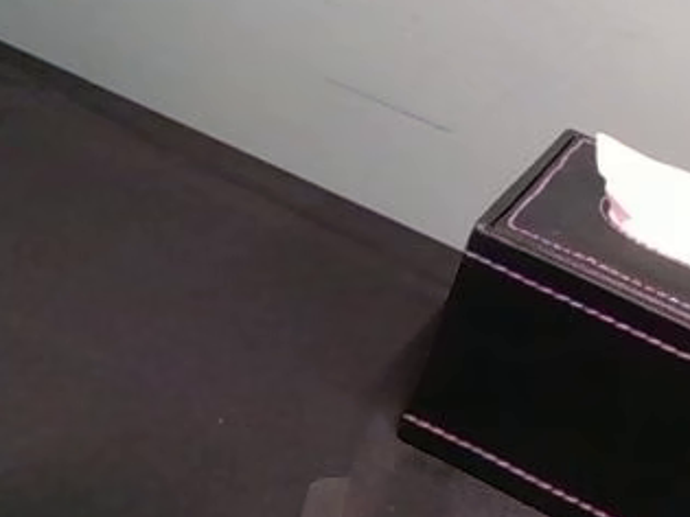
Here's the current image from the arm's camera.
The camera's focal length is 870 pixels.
Prompt: Estimate depth: the point at 340,320. I need it in inches.
Response: 14.8 in

Prompt: Estimate depth: the point at 266,196. I need it in inches.
Response: 17.7 in

Prompt: Estimate depth: the point at 493,226. I need it in inches.
Response: 10.9 in

Prompt: Estimate depth: the point at 338,14. I need it in inches.
Response: 28.0 in

